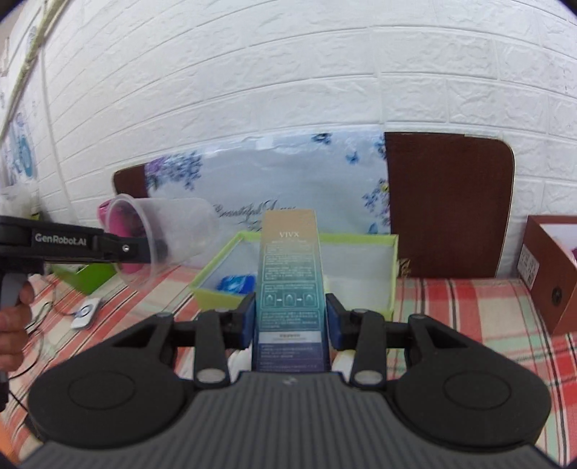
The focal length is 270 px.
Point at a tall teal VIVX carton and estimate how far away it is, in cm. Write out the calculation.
Pixel: (290, 281)
Endpoints: (255, 290), (324, 290)
Apparent size = 324 - 255 = 69 px
Real size ≈ 3.6 cm
Distance = focal length · real size / apparent size = 270 · 3.6 / 69 = 14.1 cm
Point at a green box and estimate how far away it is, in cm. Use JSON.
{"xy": [393, 274], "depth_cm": 31.1}
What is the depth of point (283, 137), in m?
0.401
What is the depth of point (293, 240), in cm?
16.2
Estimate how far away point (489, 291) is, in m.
0.334
